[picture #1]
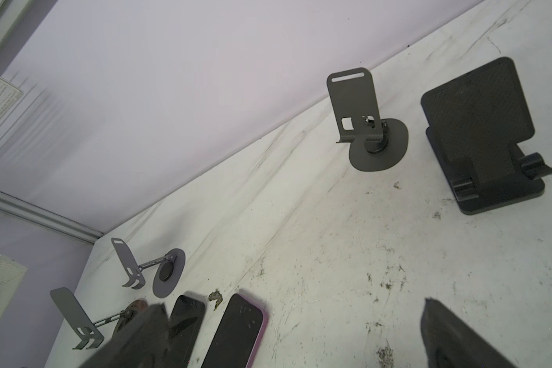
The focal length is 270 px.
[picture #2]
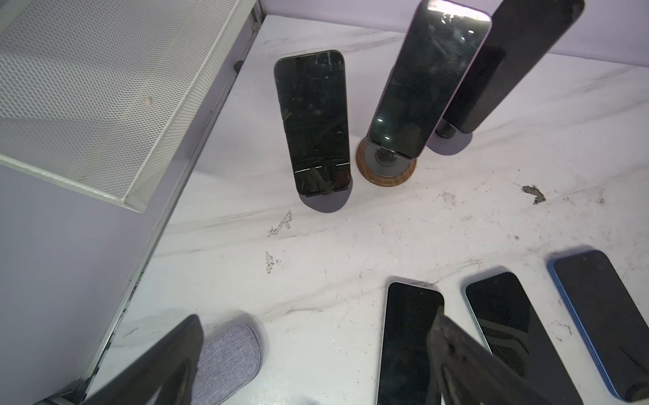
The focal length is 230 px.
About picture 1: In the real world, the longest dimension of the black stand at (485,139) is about 12.5 cm.
